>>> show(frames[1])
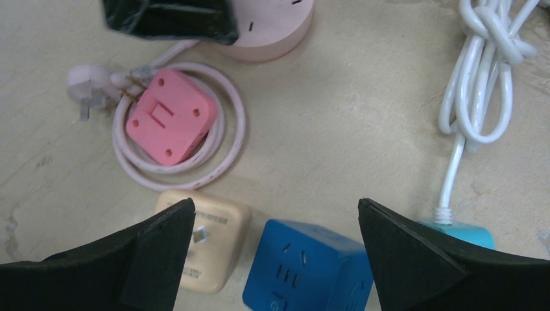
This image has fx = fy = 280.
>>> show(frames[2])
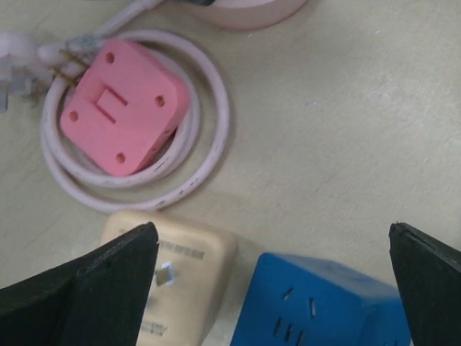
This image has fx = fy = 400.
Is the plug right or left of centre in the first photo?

Left.

